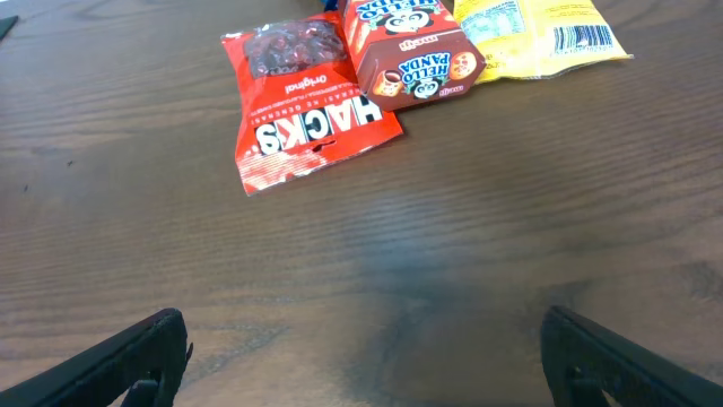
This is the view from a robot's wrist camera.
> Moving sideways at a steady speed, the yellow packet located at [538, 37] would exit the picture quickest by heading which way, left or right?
right
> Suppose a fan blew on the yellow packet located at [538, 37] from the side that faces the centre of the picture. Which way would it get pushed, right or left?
right
